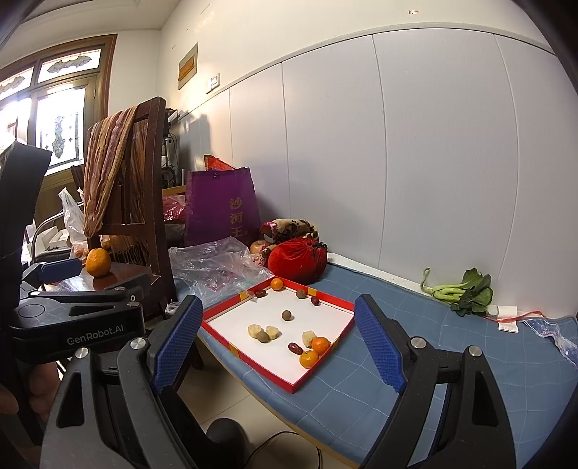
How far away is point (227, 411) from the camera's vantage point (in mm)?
540

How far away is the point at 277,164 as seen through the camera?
0.865 m

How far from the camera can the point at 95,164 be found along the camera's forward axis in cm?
49.1

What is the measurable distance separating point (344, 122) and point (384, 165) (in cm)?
18.4

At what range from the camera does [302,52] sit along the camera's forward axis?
0.594 m

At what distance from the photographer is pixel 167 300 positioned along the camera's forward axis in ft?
1.783

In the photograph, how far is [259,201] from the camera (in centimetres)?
101.7

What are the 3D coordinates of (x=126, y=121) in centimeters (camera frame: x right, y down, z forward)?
(-44.5, -33.9, 47.8)

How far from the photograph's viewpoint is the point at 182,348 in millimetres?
83

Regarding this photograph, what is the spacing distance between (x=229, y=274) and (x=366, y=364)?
0.430 metres

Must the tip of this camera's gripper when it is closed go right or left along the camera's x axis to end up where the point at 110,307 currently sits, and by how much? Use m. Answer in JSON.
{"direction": "left", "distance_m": 0.093}

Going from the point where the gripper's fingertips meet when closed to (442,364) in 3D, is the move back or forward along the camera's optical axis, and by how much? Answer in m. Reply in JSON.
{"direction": "back", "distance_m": 0.071}

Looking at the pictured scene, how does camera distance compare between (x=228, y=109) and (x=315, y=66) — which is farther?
(x=228, y=109)

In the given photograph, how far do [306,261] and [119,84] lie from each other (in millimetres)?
2872

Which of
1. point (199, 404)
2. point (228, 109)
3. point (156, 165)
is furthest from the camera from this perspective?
point (228, 109)

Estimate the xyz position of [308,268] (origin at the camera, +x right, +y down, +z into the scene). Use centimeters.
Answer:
(8.7, 8.9, 60.6)

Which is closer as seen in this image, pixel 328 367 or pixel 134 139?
pixel 328 367

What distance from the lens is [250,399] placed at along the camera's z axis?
1.941 ft

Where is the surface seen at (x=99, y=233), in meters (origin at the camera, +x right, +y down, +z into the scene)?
(-0.576, -0.007, 0.549)

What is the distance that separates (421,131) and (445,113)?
9.0 centimetres

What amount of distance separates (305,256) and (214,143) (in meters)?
0.934

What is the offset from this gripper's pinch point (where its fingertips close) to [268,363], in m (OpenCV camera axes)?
(-0.017, 0.196, 0.228)

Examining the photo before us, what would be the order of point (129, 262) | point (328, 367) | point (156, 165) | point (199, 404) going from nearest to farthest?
1. point (328, 367)
2. point (156, 165)
3. point (199, 404)
4. point (129, 262)

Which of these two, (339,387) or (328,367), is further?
(328,367)

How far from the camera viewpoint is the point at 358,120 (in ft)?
1.846

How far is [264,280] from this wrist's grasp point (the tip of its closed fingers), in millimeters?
476

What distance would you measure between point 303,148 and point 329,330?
1.978 feet
